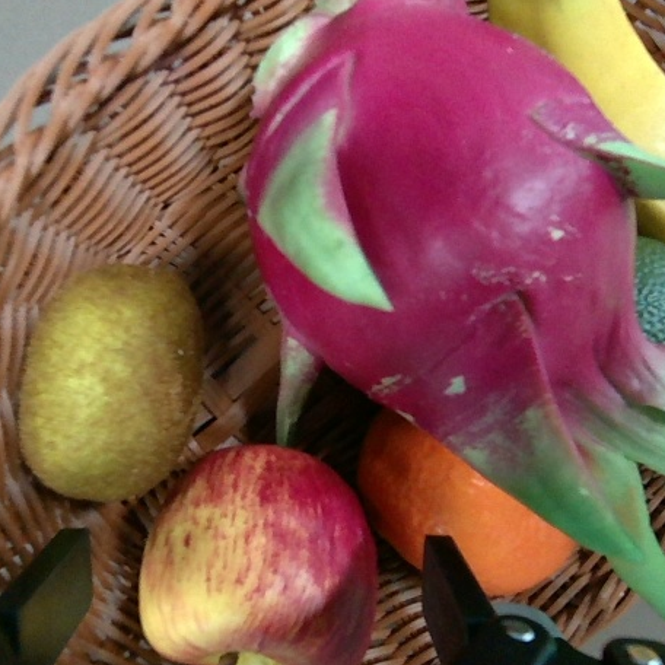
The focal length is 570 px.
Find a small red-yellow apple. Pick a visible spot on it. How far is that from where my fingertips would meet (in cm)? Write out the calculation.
Where the fingertips would meet: at (257, 567), depth ≈ 16.4 cm
Small red-yellow apple: at (257, 584), depth ≈ 14.6 cm
Forward = object depth - fingertip depth = 14.6 - 16.4 = -1.8 cm
Right of the fingertips ≈ 0.1 cm
Down from the fingertips ≈ -0.3 cm
Straight-line distance = sqrt(forward^2 + right^2 + down^2) = sqrt((-1.8)^2 + 0.1^2 + (-0.3)^2) = 1.8 cm
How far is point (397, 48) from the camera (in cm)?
12.8
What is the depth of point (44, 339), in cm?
14.6
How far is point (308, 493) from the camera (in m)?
0.162
